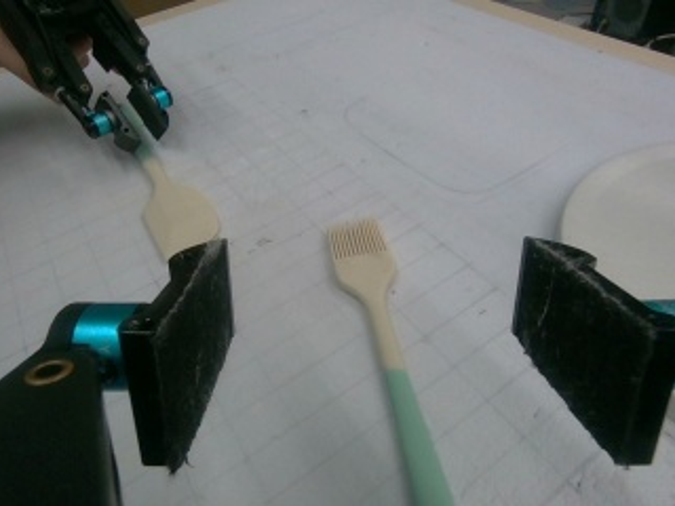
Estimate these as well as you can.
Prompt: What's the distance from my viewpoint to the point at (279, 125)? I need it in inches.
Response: approximately 14.0 inches

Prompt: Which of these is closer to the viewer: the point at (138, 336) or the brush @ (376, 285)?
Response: the point at (138, 336)

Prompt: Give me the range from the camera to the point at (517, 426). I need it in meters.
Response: approximately 0.186 meters

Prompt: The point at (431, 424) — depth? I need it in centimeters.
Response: approximately 18.9 centimeters

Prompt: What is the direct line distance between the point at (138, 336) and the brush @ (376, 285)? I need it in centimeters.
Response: approximately 17.3 centimeters

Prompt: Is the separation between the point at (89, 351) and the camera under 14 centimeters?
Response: yep

